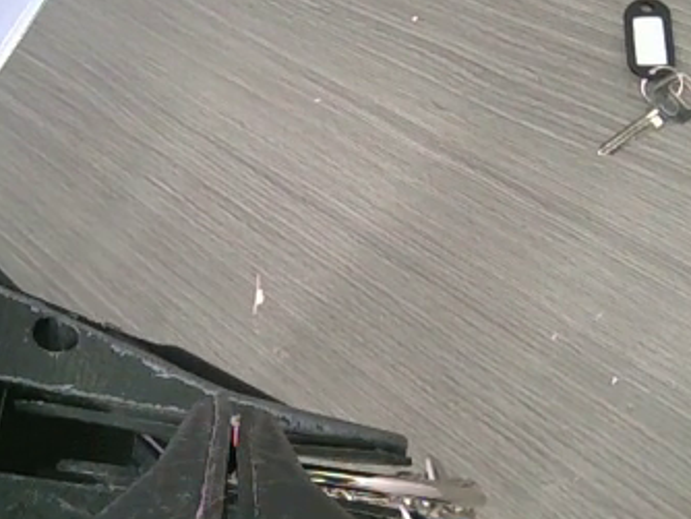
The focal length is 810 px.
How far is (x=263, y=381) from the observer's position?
455 millimetres

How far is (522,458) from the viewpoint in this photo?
1.290 feet

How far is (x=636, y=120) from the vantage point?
426 millimetres

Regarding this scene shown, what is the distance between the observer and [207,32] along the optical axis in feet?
1.814

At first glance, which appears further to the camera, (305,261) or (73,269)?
(73,269)

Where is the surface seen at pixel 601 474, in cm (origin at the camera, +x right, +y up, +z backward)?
(11.6, -9.9, -37.9)

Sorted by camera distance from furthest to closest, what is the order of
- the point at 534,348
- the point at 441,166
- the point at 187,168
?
1. the point at 187,168
2. the point at 441,166
3. the point at 534,348

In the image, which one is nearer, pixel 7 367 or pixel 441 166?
pixel 7 367

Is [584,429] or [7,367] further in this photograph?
[584,429]

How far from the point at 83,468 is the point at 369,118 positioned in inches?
13.84

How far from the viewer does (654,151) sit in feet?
1.376

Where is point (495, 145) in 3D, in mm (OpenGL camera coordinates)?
(78, 60, -451)

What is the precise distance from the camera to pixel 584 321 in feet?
1.327

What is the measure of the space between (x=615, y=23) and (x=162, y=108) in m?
0.281

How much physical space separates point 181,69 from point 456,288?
9.91 inches

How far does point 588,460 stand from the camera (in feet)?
1.258

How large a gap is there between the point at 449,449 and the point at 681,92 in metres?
0.208

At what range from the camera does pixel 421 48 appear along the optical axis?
48.7 centimetres

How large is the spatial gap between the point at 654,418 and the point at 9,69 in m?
0.518

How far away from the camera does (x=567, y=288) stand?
16.24 inches

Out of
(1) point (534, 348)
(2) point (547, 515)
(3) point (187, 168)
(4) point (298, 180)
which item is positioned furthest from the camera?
(3) point (187, 168)

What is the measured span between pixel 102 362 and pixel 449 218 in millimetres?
307

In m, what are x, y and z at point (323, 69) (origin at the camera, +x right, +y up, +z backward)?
(-0.015, 0.115, -0.508)
